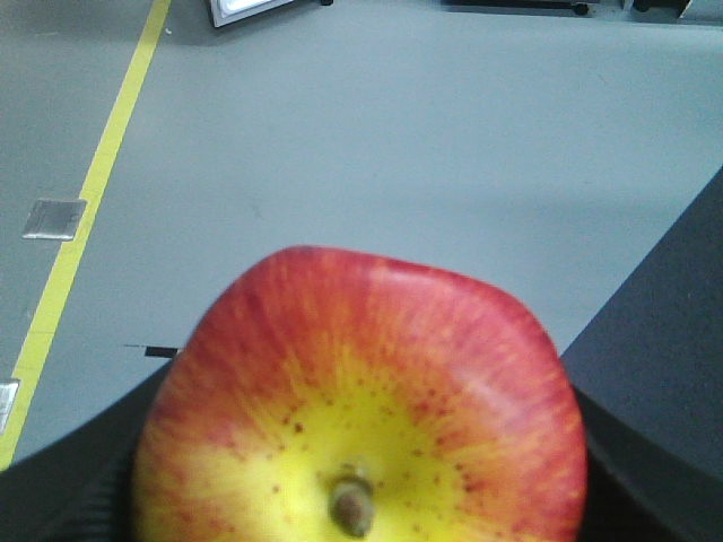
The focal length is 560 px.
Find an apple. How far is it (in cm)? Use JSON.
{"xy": [355, 395], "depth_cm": 8.3}
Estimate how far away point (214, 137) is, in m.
1.472
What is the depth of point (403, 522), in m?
0.079
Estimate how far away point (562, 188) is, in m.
1.403
